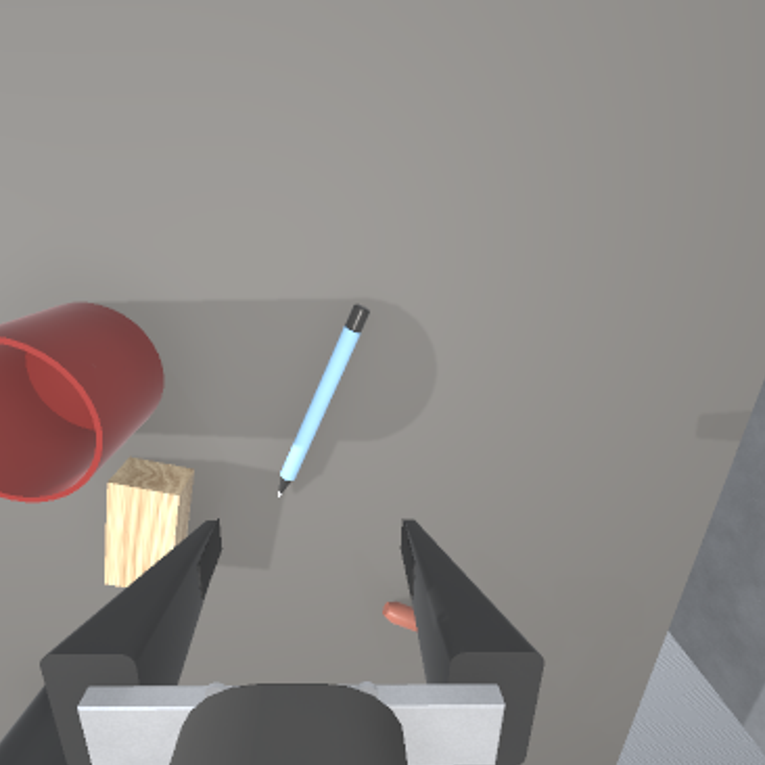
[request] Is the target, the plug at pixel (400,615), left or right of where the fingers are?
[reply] right
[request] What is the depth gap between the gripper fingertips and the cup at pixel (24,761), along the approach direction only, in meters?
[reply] approximately 0.068 m
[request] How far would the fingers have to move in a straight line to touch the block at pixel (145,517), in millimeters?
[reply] approximately 153 mm
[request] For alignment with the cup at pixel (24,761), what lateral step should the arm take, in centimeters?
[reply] left: 21.3 cm
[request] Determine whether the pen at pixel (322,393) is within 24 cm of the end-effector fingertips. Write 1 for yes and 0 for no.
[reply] 1
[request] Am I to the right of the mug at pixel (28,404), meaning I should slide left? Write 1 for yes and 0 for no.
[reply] 1
